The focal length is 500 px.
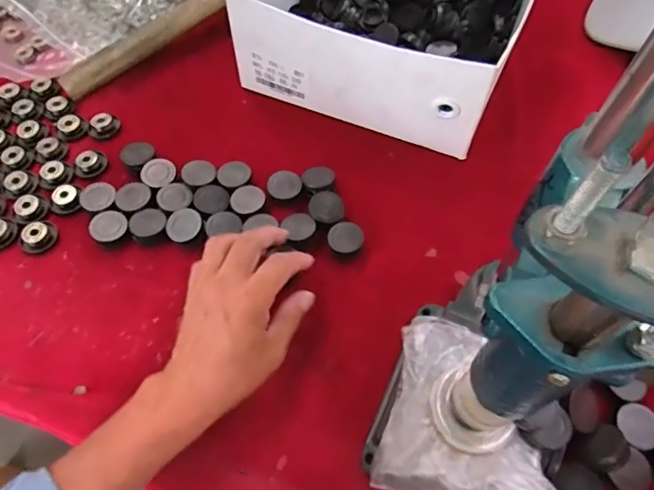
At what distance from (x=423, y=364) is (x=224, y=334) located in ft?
0.486

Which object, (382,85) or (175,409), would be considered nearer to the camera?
(175,409)

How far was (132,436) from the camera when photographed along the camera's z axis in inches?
12.97

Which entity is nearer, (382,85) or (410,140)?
(382,85)

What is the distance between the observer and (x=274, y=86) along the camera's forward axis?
0.540m

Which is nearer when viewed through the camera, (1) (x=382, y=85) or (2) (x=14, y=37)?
(1) (x=382, y=85)

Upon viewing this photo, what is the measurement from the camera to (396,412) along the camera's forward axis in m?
0.357

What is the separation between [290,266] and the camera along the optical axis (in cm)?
39.0

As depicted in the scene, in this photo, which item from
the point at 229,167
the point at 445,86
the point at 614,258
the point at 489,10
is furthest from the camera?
the point at 489,10

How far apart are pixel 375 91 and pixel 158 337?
0.988 feet

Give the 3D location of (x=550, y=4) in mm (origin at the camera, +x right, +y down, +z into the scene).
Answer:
(232, -251, 516)

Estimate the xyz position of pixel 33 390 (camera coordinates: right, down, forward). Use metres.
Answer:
(-0.231, 0.115, 0.396)

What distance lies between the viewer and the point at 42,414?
1.292ft

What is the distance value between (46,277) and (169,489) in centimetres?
22.1

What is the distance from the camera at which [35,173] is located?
1.633 feet

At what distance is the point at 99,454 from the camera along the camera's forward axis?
12.78 inches

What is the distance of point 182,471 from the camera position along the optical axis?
0.365 m

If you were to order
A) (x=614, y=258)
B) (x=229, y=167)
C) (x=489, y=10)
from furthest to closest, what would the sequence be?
1. (x=489, y=10)
2. (x=229, y=167)
3. (x=614, y=258)

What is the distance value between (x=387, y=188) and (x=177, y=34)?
0.300 m

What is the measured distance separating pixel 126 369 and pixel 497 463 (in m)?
0.294

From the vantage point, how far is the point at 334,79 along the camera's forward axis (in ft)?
1.606

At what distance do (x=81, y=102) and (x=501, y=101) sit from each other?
0.450 meters

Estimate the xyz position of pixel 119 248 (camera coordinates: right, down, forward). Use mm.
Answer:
(-191, 3, 462)
